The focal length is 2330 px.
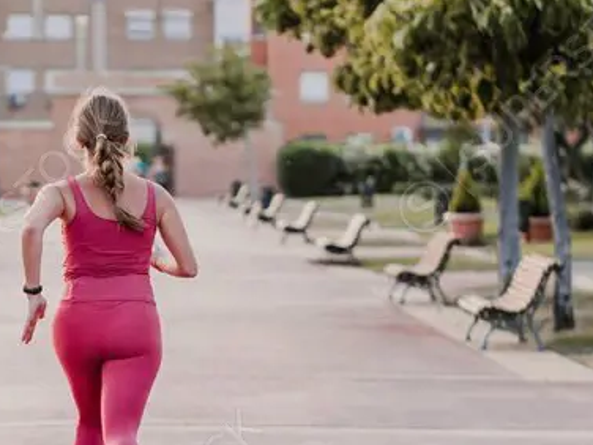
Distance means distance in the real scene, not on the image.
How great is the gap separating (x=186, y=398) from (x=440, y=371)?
3444 millimetres

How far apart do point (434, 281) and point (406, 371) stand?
383 inches

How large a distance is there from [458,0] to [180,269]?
11.0 metres

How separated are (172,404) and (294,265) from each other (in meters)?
23.2

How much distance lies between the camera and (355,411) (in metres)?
16.4

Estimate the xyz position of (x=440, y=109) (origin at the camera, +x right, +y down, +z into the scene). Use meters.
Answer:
(1.54, -1.21, 25.23)

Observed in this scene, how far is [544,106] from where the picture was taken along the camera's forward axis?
71.3ft

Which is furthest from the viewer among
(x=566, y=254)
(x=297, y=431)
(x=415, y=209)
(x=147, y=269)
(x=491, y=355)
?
(x=415, y=209)

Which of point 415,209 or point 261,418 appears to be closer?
point 261,418

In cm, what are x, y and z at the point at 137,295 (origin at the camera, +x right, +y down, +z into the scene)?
(-61, 28, 897)

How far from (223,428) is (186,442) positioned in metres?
0.85

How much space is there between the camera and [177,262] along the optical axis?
30.7 feet

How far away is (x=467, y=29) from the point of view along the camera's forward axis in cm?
2022

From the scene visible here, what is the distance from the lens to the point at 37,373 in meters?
19.1

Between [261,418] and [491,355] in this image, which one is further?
[491,355]

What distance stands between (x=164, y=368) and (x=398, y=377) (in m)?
1.99

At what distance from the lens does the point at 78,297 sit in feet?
29.3

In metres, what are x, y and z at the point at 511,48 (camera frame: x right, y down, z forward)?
(1.80, -1.46, 19.83)

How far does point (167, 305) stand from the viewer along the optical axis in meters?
28.5

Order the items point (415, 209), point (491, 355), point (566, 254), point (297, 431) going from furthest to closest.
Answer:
point (415, 209) > point (566, 254) > point (491, 355) > point (297, 431)

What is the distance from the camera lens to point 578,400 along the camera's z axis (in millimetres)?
17636

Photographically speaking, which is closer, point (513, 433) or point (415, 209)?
point (513, 433)

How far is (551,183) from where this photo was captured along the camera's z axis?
2707 cm
